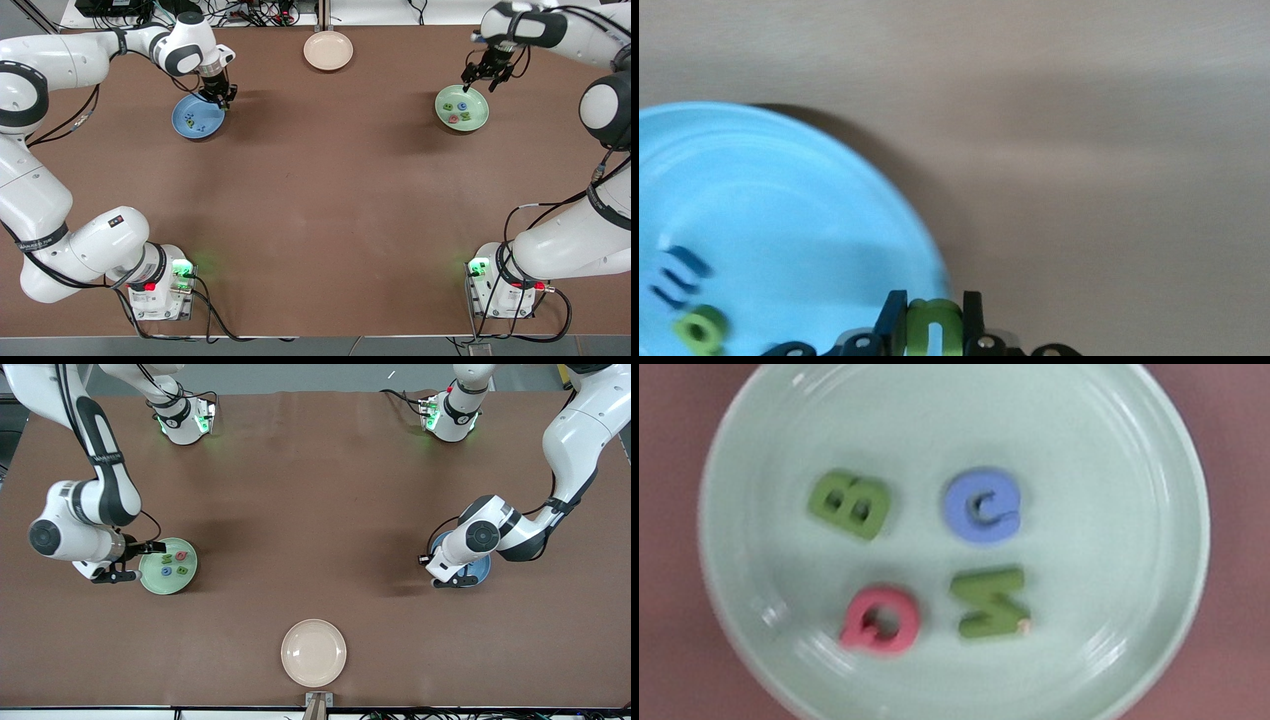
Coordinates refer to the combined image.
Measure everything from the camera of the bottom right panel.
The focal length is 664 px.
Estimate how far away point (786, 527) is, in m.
0.281
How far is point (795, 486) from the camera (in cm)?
27.5
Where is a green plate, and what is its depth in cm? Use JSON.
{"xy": [1153, 452], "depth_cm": 25.0}
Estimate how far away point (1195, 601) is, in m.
0.256
